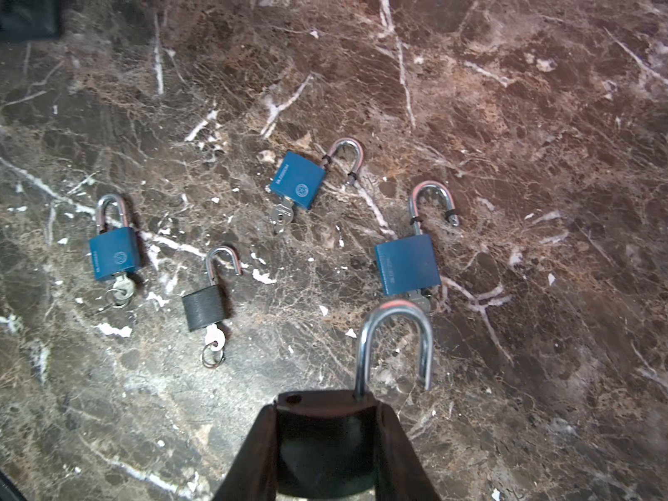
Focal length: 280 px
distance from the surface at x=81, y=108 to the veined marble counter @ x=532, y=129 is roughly 0.42 metres
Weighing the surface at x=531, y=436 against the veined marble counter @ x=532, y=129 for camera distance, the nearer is the surface at x=531, y=436.
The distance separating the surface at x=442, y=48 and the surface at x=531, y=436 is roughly 0.31 metres.
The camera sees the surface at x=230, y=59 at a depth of 0.27 metres.
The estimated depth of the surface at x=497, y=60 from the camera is 0.26 metres.
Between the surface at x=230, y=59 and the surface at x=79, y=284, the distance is 0.24 metres.
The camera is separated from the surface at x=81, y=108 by 0.27 metres.
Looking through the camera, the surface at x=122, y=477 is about 0.21 metres away.
